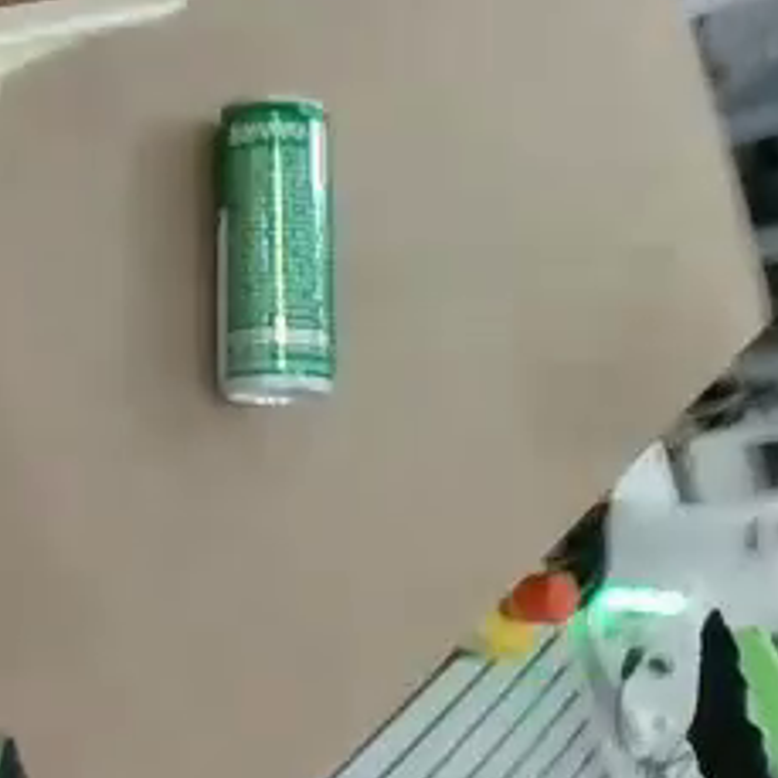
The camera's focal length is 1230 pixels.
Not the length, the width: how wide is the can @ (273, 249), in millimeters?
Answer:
~52 millimeters
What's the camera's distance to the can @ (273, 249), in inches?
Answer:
~20.8 inches
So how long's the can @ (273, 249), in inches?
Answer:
~5.3 inches
